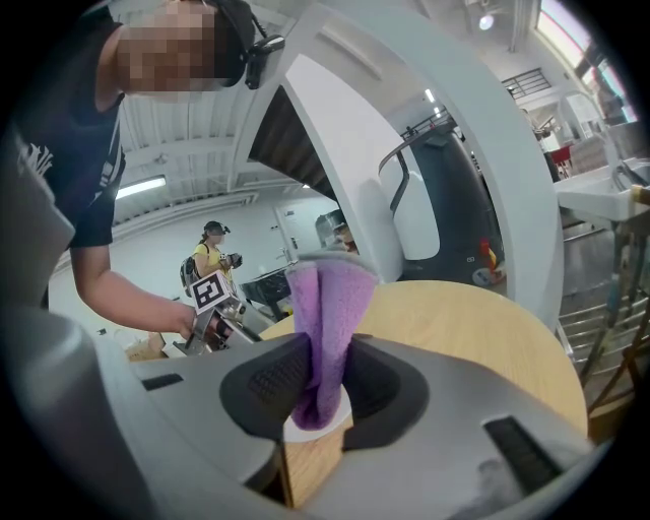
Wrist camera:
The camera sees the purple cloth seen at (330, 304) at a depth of 9.4 centimeters.
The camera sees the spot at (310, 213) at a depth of 421.7 centimeters.
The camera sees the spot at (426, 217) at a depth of 86.1 centimeters.
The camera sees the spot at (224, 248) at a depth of 283.0 centimeters.
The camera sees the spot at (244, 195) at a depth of 286.4 centimeters.
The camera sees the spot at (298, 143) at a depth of 193.1 centimeters.
